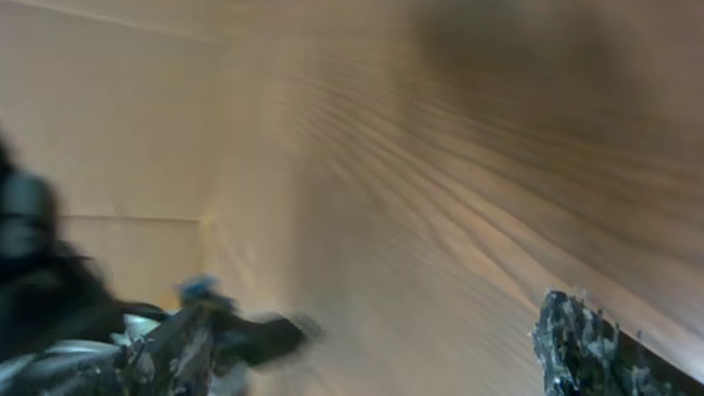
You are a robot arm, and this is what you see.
Query: What is the distance between pixel 316,257 and pixel 367,367, measured point to point?
(a) 8 inches (b) 6 inches
Result: (b)
Query: what is distance of pixel 316,257 to the camera
(a) 42 inches (b) 91 inches (c) 19 inches
Result: (c)
Query: how far between pixel 504,144 and pixel 72,340
(a) 3 inches (b) 6 inches (c) 4 inches (d) 9 inches
Result: (d)
Query: distance camera pixel 654,339
(a) 7 inches (b) 11 inches
Result: (a)
Query: Is the gap between the camera and pixel 554,314 smaller than 2.5 inches?
(a) Yes (b) No
Result: (b)
Query: Please report the distance between the lens and pixel 199,231.
(a) 66 inches (b) 41 inches (c) 26 inches
Result: (b)
